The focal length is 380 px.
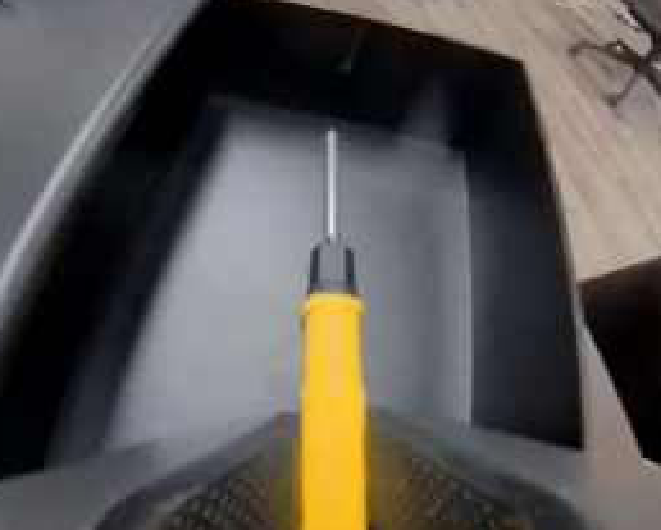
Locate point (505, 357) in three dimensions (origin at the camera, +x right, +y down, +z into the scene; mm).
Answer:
(55, 29, 115)

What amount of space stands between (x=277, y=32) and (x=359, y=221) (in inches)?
3.19

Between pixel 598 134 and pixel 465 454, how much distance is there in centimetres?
178.2

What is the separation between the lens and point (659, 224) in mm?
1223

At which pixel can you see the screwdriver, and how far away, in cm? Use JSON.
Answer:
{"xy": [329, 441], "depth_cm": 11.1}

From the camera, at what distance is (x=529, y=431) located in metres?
0.096

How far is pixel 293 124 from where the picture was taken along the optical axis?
164mm

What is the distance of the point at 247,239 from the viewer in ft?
0.457

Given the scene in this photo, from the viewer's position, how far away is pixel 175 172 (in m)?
0.144

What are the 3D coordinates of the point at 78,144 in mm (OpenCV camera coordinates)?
(-58, -27, 76)

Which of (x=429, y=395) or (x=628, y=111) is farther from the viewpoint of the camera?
(x=628, y=111)

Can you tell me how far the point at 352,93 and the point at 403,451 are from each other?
13.6cm

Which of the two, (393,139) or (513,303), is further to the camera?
(393,139)

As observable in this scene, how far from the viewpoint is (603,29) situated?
1775 mm

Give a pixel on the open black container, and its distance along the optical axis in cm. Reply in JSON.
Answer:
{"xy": [413, 265], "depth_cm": 14.7}

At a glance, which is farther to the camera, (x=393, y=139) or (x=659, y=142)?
(x=659, y=142)

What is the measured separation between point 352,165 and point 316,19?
0.201ft

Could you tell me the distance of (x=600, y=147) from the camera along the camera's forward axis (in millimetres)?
1344

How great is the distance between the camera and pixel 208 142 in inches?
6.00
